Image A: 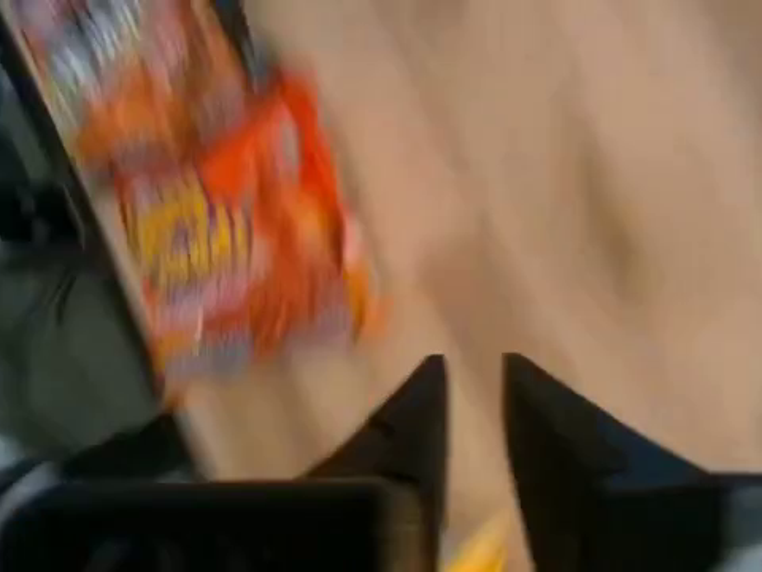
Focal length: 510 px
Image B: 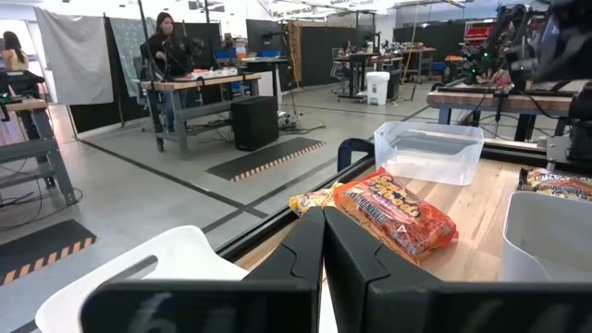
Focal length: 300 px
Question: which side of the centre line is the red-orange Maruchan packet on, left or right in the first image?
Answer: Left

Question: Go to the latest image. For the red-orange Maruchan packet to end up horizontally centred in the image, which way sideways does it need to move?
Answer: Left

